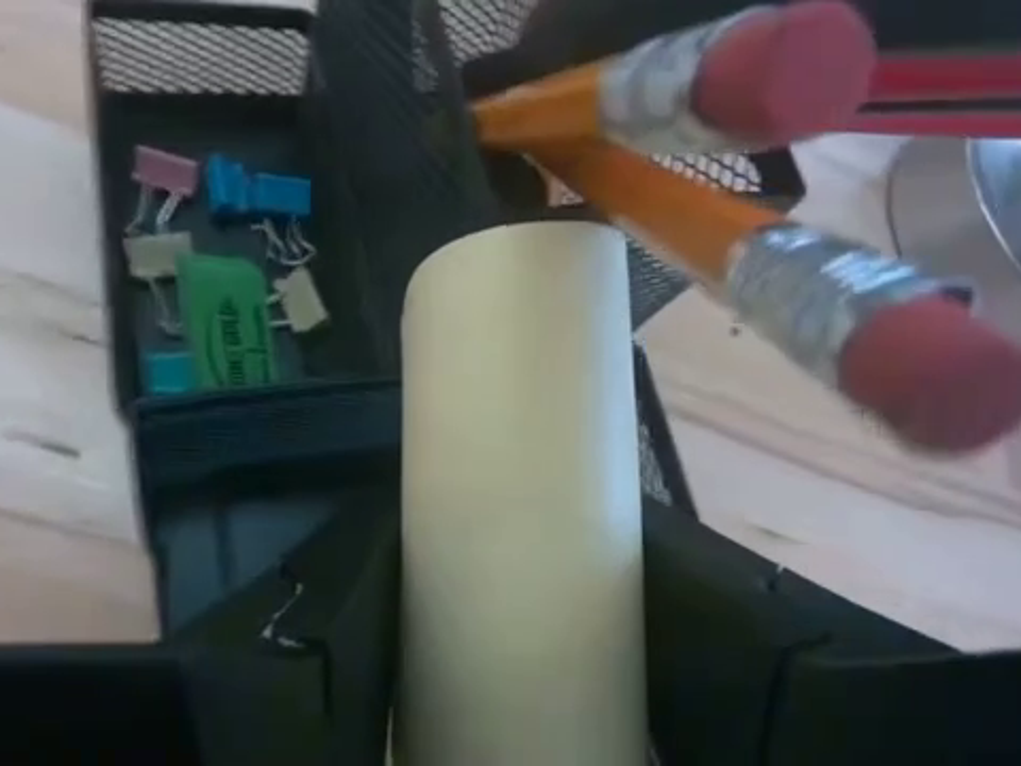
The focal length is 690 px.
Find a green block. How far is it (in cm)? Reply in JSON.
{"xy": [222, 284], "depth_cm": 16.6}
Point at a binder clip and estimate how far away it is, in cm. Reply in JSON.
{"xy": [152, 247], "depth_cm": 17.3}
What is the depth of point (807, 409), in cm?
22.8
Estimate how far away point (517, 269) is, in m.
0.085
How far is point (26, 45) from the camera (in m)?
0.192
